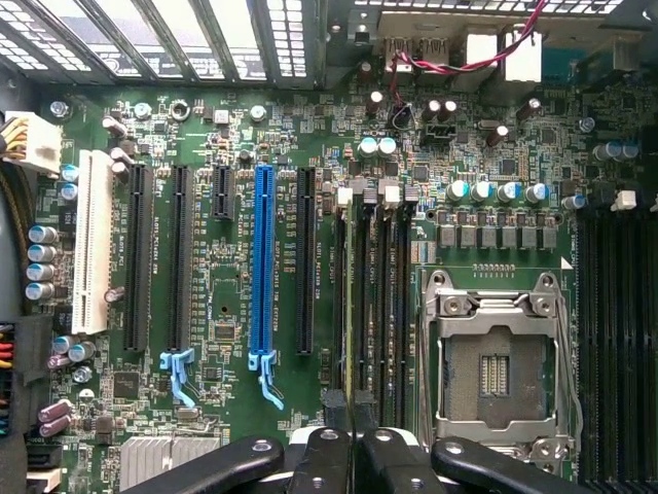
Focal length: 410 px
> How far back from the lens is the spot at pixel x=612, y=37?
0.19 meters
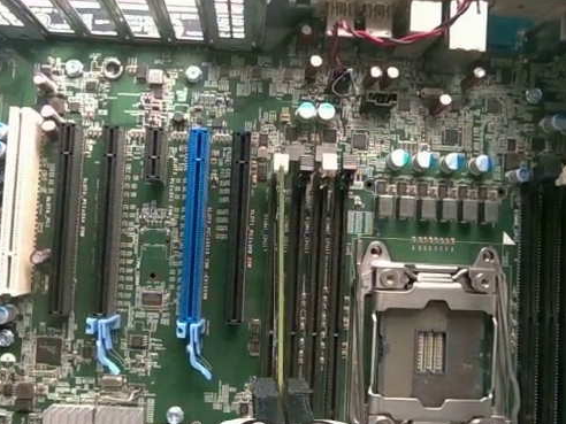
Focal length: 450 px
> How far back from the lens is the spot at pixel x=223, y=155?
0.22 meters
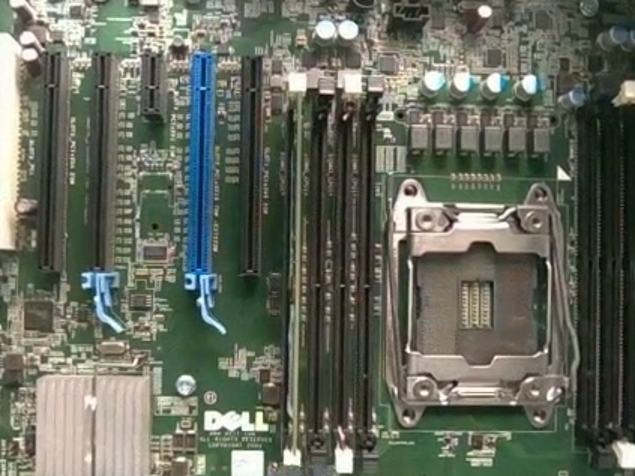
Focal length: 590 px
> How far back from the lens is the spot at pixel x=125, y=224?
0.24 meters
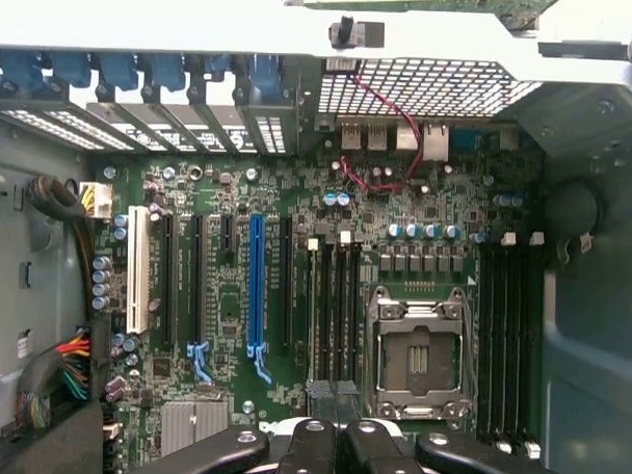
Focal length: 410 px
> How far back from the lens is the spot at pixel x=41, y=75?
0.18 meters
